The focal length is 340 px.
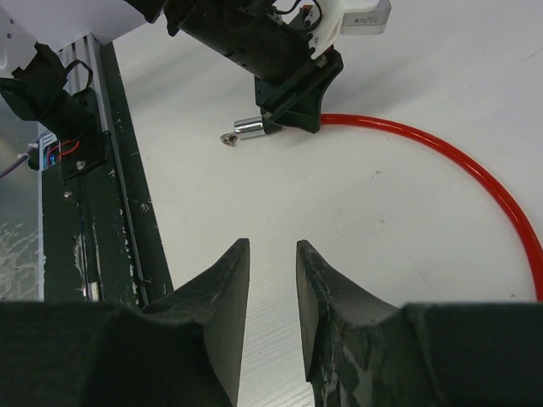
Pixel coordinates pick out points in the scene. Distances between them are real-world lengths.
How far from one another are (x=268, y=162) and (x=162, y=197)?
0.493 feet

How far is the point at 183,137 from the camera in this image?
1.610ft

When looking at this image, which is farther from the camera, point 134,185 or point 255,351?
point 134,185

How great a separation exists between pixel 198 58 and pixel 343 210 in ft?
1.277

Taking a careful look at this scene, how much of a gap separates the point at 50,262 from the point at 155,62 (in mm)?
381

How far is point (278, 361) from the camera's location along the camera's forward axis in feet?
1.017

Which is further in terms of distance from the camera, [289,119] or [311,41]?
[289,119]

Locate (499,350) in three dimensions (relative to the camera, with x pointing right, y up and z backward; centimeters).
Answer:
(2.2, -1.4, -3.1)

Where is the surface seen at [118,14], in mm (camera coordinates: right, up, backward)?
(-331, 408, -722)

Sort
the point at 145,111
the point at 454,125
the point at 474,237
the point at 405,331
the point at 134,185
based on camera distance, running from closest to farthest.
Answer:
the point at 405,331 → the point at 474,237 → the point at 454,125 → the point at 134,185 → the point at 145,111

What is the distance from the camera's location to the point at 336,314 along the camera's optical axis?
7.0 centimetres

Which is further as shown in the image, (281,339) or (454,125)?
(454,125)

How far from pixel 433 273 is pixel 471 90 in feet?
0.777

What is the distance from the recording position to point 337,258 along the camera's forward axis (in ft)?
1.122

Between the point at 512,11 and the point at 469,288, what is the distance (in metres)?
0.389

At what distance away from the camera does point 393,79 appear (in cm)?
43.8

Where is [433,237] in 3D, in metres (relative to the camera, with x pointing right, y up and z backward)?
(0.160, -0.033, -0.327)

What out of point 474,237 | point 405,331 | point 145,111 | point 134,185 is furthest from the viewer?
point 145,111

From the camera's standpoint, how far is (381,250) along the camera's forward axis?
334mm

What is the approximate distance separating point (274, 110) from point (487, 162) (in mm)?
233

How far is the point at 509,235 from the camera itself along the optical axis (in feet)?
1.015

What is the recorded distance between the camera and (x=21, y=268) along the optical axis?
1.461 feet

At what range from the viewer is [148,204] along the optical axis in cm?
45.1
